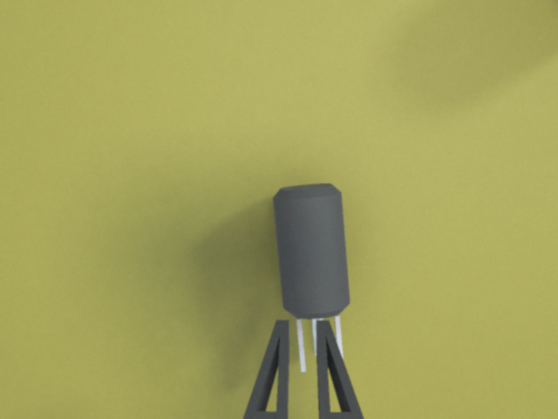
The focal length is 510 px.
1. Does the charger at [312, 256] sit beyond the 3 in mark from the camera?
yes
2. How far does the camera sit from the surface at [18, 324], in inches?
approximately 7.6 in
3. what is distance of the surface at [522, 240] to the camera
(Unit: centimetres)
approximately 18.5 cm
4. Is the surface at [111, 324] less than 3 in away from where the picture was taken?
no
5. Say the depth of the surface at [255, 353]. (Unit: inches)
approximately 7.6 in
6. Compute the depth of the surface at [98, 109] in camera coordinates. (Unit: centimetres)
approximately 18.3 cm
